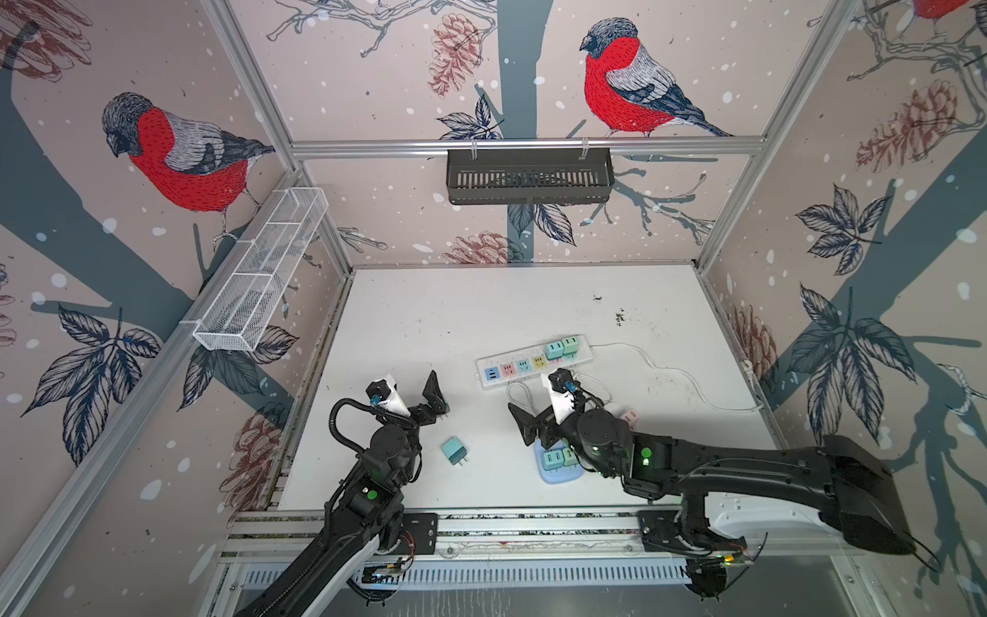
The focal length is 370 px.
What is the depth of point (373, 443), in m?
0.605
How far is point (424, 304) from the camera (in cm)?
114.6
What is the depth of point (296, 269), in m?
0.806
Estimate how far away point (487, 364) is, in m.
0.968
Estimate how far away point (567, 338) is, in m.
0.964
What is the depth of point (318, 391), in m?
0.966
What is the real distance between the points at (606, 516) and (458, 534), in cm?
31.0
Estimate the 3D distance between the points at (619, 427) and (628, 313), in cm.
62.6
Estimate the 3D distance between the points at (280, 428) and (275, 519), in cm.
21.9
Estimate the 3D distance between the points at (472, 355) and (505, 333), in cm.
12.2
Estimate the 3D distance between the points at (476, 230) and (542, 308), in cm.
32.2
